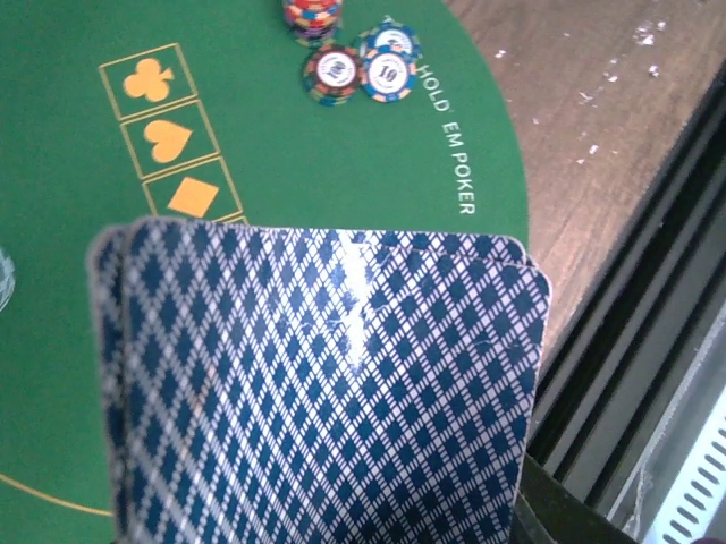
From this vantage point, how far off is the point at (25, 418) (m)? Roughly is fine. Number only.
0.28

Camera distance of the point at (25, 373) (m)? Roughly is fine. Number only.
0.28

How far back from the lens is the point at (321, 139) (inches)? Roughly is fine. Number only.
13

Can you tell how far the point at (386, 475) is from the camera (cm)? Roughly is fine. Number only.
6

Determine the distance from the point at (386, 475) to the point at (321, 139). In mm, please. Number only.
288

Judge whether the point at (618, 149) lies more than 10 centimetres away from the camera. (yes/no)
yes

